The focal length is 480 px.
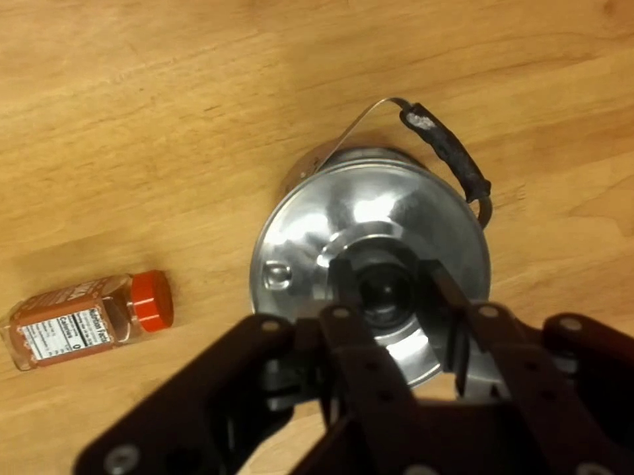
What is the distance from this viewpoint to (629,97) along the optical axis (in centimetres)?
36.9

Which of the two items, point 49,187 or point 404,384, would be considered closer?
point 404,384

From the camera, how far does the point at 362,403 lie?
0.283ft

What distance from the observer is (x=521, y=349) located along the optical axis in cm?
10.5

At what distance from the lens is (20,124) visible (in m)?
0.324

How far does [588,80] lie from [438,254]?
10.38 inches

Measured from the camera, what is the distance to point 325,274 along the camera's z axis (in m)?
0.181

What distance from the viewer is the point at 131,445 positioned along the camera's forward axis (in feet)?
0.266

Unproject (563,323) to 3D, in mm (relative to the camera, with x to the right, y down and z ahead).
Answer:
(62, 22, 124)

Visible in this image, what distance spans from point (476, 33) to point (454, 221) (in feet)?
0.710

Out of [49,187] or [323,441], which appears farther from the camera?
[49,187]

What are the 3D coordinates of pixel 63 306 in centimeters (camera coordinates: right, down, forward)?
(-17.3, 4.7, 32.7)

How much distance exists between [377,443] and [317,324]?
53mm

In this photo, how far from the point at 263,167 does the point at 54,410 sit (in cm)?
26.4

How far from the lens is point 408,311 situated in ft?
0.558

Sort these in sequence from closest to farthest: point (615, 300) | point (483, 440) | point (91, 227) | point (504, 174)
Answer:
point (483, 440) < point (91, 227) < point (504, 174) < point (615, 300)

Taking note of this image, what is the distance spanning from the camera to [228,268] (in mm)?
375

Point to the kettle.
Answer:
[373,153]
